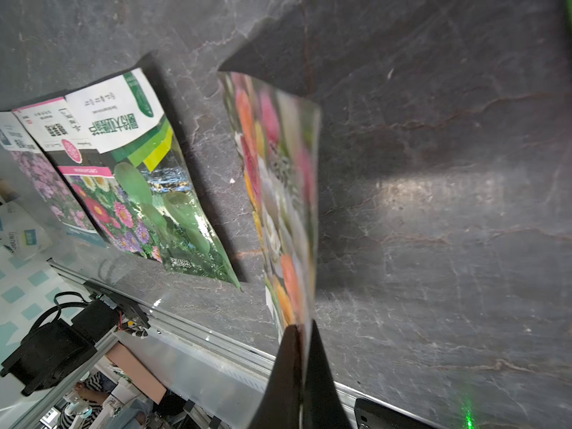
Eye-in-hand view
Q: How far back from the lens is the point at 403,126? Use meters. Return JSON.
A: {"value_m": 0.097}
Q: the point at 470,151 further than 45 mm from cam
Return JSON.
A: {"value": true}
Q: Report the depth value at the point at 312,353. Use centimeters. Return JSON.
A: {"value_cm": 8.0}
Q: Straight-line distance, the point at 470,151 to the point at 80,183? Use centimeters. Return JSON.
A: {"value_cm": 36.4}
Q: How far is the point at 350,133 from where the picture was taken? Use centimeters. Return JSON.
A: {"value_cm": 10.9}
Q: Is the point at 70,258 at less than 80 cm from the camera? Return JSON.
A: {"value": true}
